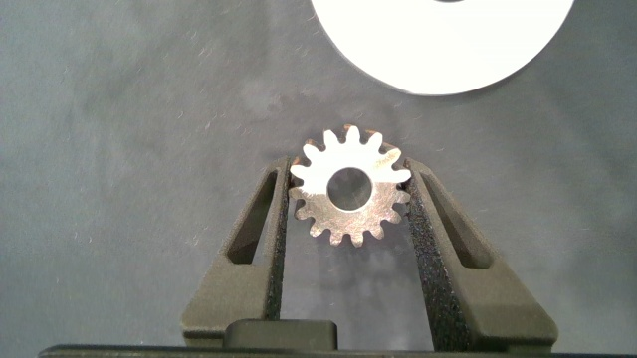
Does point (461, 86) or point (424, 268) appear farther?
point (461, 86)

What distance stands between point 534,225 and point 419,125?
90mm

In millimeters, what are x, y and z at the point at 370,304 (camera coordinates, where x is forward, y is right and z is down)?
(184, 30, 72)

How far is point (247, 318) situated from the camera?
0.06 m

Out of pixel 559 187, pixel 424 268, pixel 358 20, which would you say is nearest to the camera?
pixel 424 268

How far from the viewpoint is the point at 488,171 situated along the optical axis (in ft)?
0.60

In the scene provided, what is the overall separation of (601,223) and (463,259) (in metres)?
0.16

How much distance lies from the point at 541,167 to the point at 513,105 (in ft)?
0.13

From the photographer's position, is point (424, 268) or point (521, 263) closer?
point (424, 268)

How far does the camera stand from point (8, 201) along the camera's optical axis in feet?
0.56

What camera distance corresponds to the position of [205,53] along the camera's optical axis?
168 millimetres

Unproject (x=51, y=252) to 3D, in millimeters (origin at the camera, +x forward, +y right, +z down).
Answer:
(173, -144, 40)

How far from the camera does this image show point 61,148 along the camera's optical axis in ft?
0.55

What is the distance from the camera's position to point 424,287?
3.72 inches

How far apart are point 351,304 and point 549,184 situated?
0.13m

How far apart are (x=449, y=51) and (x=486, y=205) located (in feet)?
0.29

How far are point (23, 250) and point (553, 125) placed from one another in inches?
11.80

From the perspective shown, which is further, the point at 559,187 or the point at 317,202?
the point at 559,187

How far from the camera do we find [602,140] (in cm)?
18.3

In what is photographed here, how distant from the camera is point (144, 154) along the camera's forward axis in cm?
17.1

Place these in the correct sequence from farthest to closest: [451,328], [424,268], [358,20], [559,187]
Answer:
1. [559,187]
2. [358,20]
3. [424,268]
4. [451,328]

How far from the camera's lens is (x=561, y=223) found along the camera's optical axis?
186 mm

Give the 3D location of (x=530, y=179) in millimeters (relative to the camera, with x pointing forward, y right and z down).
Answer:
(183, 122, 1)
